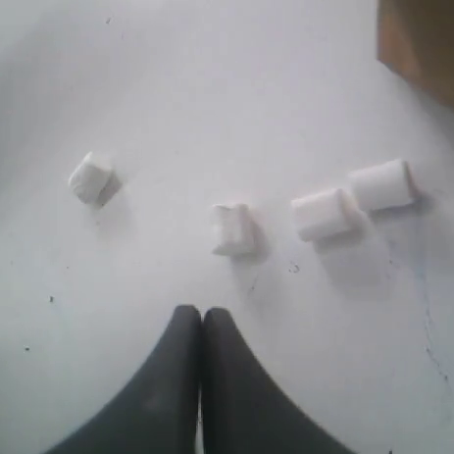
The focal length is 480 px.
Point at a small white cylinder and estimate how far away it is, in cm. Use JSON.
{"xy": [381, 186], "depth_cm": 23.4}
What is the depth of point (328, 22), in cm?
28.8
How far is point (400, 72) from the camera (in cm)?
24.6
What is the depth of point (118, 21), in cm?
36.8
